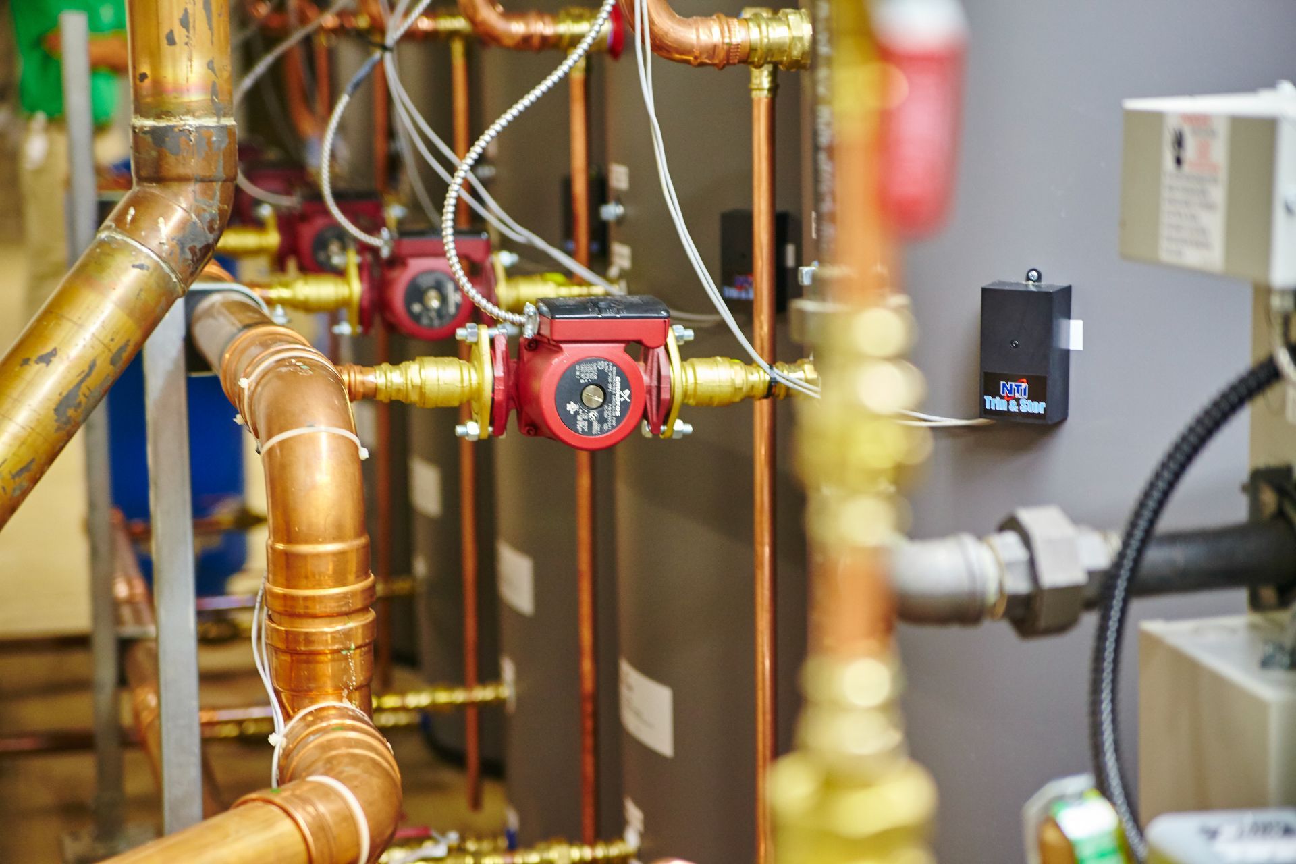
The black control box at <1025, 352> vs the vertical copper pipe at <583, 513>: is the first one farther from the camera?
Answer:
no
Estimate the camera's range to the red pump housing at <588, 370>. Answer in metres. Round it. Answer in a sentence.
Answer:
The camera is separated from the red pump housing at <588, 370> by 1.85 m.
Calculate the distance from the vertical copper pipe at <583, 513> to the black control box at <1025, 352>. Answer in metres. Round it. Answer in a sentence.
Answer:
A straight line from the vertical copper pipe at <583, 513> to the black control box at <1025, 352> would be 0.70 m long.
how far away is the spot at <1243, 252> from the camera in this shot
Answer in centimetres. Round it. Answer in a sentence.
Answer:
The z-distance from the camera to the spot at <1243, 252> is 132 cm.
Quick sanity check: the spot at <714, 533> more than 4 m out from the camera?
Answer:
no
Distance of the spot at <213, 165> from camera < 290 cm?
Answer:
yes
